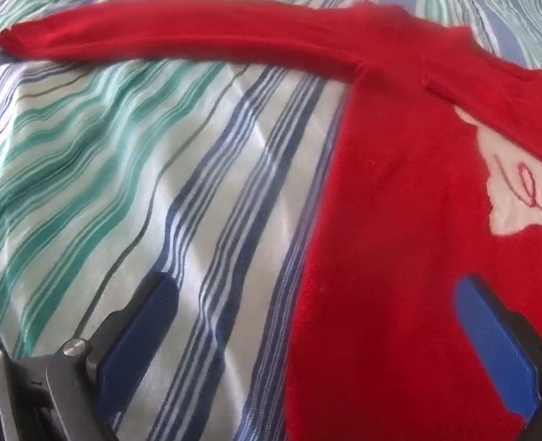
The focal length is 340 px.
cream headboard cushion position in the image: not found
red sweater in view: true
the white motif distance from lens: 21.1 centimeters
